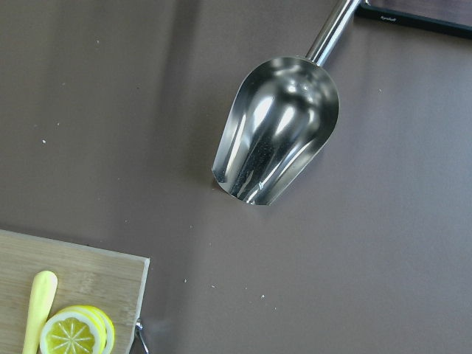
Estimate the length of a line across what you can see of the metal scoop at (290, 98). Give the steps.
Actual size ≈ 18.5 cm
Endpoints: (245, 202), (323, 25)
Apparent size = √((323 − 245)² + (202 − 25)²) = 193 px
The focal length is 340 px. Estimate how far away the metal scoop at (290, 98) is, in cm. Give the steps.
Depth = focal length × actual size / apparent size = 340 × 18.5 / 193 = 32.6 cm
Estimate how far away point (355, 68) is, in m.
0.36
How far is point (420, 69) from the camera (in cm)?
35.8
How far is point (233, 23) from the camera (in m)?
0.36
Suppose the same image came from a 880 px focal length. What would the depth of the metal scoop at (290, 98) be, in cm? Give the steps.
Depth = focal length × actual size / apparent size = 880 × 18.5 / 193 = 84.4 cm
